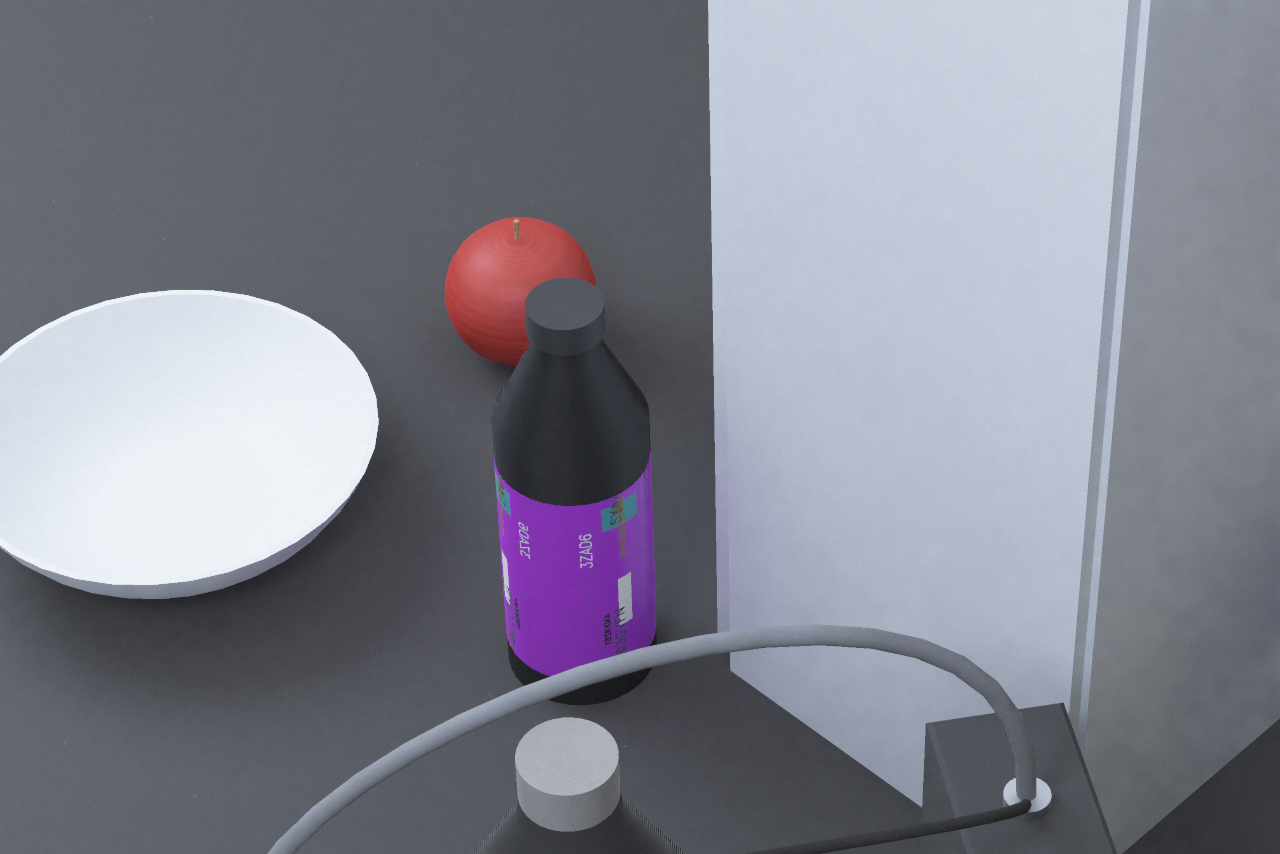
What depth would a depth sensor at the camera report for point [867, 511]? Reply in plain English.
136 centimeters, roughly.

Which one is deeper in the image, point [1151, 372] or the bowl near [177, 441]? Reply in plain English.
The bowl near [177, 441], it's more distant.

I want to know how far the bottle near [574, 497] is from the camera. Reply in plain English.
I'd estimate 140 centimeters.

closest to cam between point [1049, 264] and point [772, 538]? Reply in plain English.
Closer: point [1049, 264]

